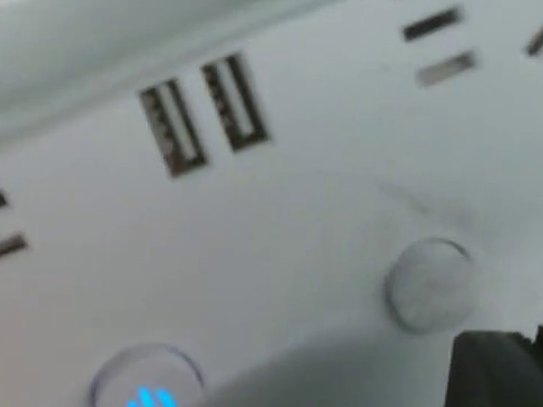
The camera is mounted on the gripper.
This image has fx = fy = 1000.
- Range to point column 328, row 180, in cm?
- approximately 13.6 centimeters
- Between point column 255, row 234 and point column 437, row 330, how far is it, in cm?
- approximately 3.1 centimeters
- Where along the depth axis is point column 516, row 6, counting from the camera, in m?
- approximately 0.136 meters
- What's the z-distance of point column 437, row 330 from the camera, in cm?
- approximately 14.6 centimeters
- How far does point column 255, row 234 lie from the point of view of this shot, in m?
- approximately 0.135 meters
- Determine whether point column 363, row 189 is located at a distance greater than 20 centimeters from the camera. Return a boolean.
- false
